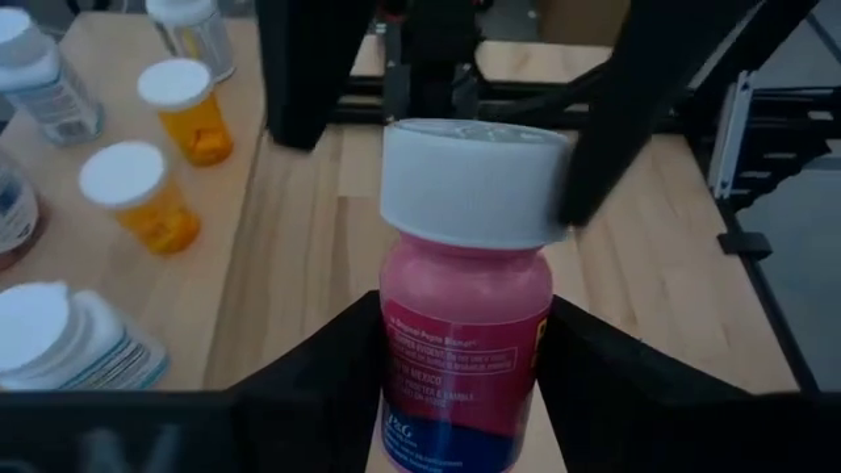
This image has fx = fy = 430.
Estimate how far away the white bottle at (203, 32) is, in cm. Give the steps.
Physical size: about 4.7 cm
Edges: (167, 46), (224, 25)
Size in the image = sqrt((224 - 167)^2 + (46 - 25)^2) = 61 px
Depth = focal length * physical size / size in the image = 430 * 4.7 / 61 = 33.1 cm
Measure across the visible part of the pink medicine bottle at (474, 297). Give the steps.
Physical size: about 3.5 cm
Edges: (381, 292), (549, 302)
Size in the image = sqrt((549 - 381)^2 + (302 - 292)^2) = 168 px
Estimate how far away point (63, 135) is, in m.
0.32
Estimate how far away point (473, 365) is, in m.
0.08
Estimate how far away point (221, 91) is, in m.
0.36
